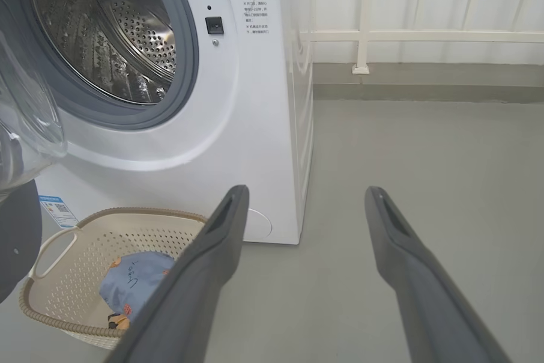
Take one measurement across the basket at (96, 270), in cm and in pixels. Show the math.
Real size ≈ 24.0 cm
Edges: (55, 326), (143, 208)
Apparent size = √((143 − 55)² + (326 − 208)²) = 147 px
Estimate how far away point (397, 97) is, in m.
1.215
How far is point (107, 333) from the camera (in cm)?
40.3
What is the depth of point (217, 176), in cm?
54.5
